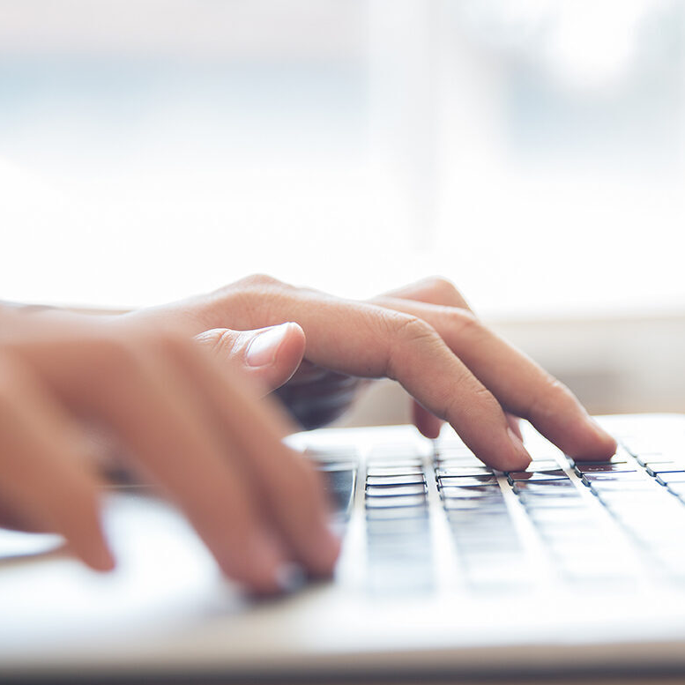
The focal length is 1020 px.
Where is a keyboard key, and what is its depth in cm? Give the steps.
Location: (623, 487)
Edge pixels: (590, 487), (665, 490)
Apparent size = √((665 − 590)² + (490 − 487)²) = 75 px
True size ≈ 1.9 cm
Depth = focal length × true size ÷ apparent size = 1020 × 1.9 ÷ 75 = 25.8 cm
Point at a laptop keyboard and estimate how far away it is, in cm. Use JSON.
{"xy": [562, 519], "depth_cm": 22.4}
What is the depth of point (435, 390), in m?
0.306
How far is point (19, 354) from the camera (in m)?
0.186
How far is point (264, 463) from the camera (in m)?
0.192
